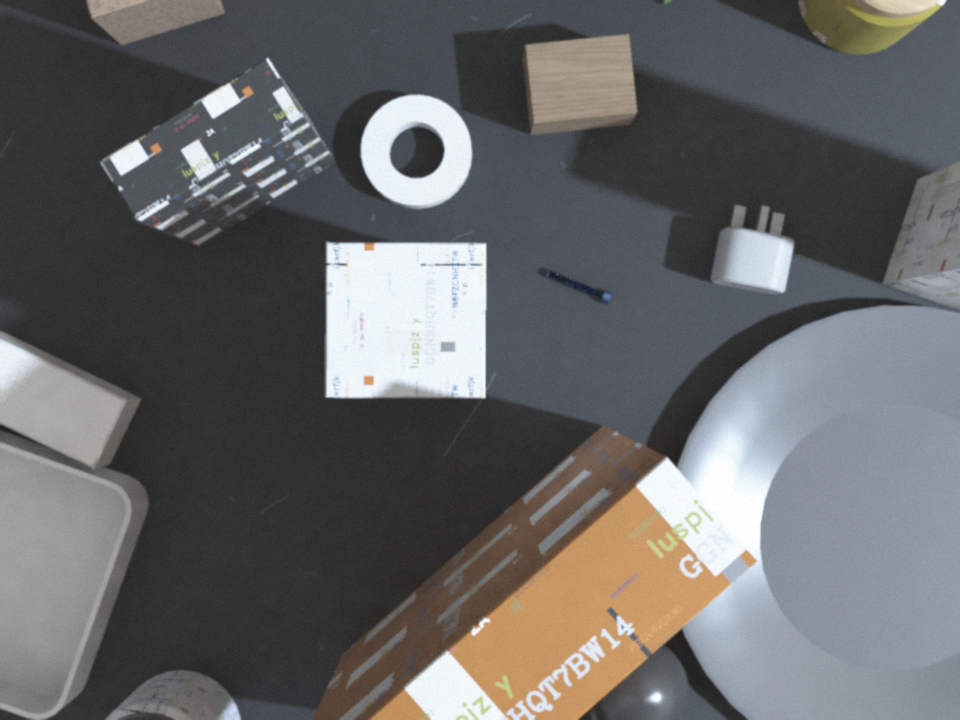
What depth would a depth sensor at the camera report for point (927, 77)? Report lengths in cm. ~91.4 cm.
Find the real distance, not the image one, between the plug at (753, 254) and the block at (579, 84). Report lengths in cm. ~13.3 cm.
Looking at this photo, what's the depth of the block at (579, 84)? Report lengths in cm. ~86.9 cm.
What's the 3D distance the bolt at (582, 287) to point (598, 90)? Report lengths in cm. ~11.2 cm.
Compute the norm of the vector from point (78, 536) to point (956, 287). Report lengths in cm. ~50.1 cm.
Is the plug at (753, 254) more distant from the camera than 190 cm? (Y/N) N.
